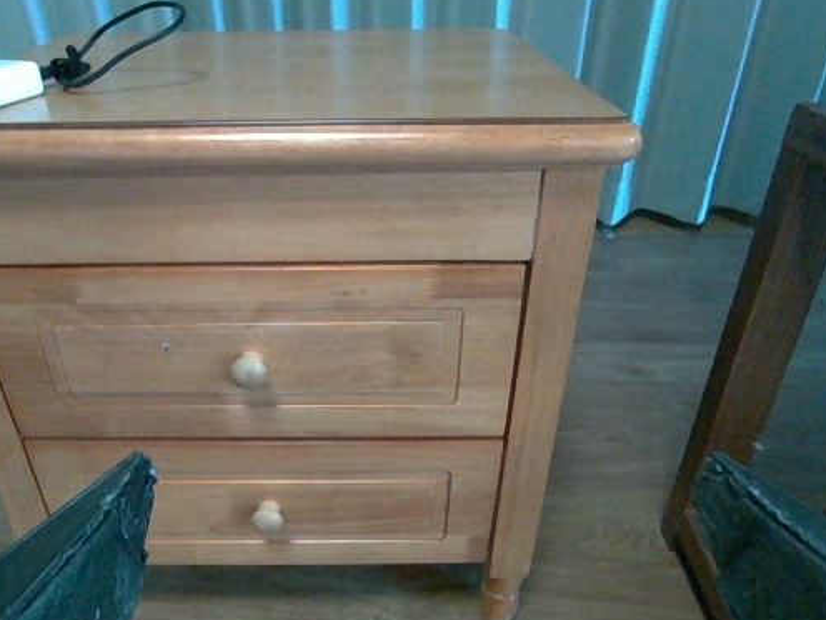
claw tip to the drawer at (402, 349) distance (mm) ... 371
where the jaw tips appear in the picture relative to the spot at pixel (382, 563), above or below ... above
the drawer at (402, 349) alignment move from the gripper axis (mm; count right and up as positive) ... (23, -184)
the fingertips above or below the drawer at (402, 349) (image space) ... below
